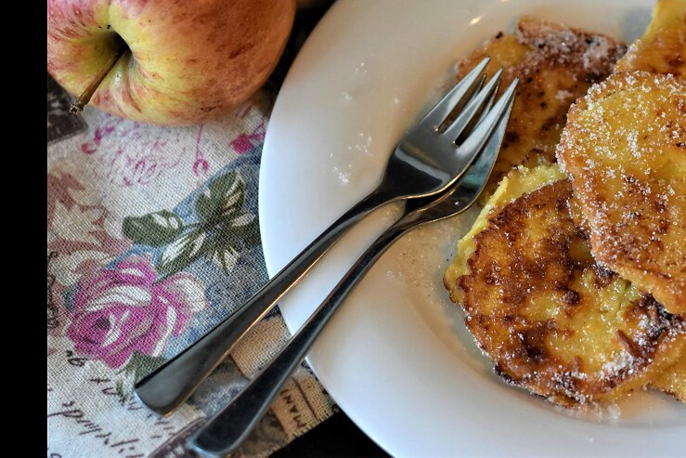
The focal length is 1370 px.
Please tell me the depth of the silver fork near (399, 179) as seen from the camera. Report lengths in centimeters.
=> around 45.2 centimeters
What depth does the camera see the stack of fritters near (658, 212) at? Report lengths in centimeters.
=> around 42.1 centimeters
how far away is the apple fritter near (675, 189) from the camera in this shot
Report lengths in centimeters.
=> around 42.5 centimeters
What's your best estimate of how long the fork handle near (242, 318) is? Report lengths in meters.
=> around 0.100 meters
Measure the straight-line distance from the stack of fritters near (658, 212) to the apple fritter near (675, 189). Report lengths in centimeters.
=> around 1.0 centimeters
